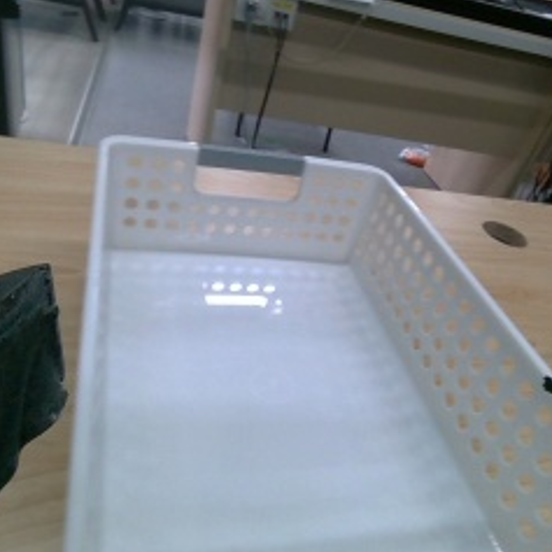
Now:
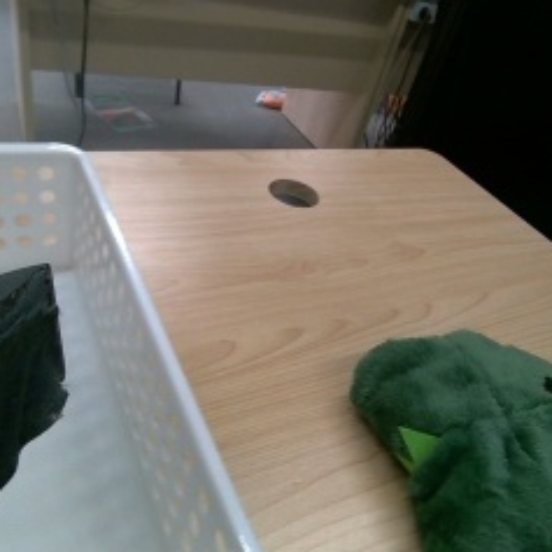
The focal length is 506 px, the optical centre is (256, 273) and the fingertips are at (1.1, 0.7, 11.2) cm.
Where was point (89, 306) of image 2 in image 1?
[374, 292]
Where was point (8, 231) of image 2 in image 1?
[312, 226]
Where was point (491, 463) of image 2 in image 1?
out of view
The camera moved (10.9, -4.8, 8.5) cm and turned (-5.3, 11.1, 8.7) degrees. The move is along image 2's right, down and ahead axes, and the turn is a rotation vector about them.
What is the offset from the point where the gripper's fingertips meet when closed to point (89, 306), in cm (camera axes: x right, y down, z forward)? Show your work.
Match in image 1: (374, 292)
Lens distortion: small
With the camera's turn undone = (374, 292) rotated by (5.3, -11.1, -8.7) degrees = (272, 235)
Parallax in x = 272 - 89 = 183 px
Pixels from centre = 272 - 256 = 16 px
Depth = (focal length * move right - pixels from centre * move ahead) / parallax = (506 * 10.9 - 16 * 8.5) / 183 = (5515.4 - 136) / 183 = 5379.4 / 183 = 29.4 cm
Right of the camera = (x - centre x) * depth / focal length = (89 - 256) * 29.4 / 506 = -9.7 cm
Down from the camera = (y - centre y) * depth / focal length = (306 - 273) * 29.4 / 506 = 1.9 cm
Offset = (right, down, depth) - fingertips = (-9.7, 1.9, 29.4) - (1.1, 0.7, 11.2) = (-10.8, 1.2, 18.2) cm
Between the fingers? no
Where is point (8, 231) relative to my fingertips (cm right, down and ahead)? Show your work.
Match in image 1: (312, 226)
Lens distortion: small
With the camera's turn undone = (312, 226) rotated by (5.3, -11.1, -8.7) degrees = (203, 178)
Parallax in x = 203 - 8 = 195 px
Pixels from centre = 203 - 256 = -53 px
Depth = (focal length * move right - pixels from centre * move ahead) / parallax = (506 * 10.9 - (-53) * 8.5) / 195 = (5515.4 - (-450.5)) / 195 = 5965.9 / 195 = 30.6 cm
Right of the camera = (x - centre x) * depth / focal length = (8 - 256) * 30.6 / 506 = -15.0 cm
Down from the camera = (y - centre y) * depth / focal length = (231 - 273) * 30.6 / 506 = -2.5 cm
Offset = (right, down, depth) - fingertips = (-15.0, -2.5, 30.6) - (1.1, 0.7, 11.2) = (-16.1, -3.2, 19.4) cm
Between the fingers? no
